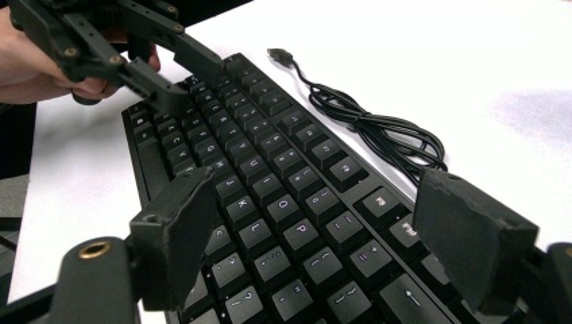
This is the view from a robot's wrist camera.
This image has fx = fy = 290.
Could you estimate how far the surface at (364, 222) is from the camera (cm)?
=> 14.3
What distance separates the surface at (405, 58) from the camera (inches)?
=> 10.3
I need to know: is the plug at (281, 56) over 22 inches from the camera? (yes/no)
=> No
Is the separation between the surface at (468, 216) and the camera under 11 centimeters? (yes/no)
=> Yes
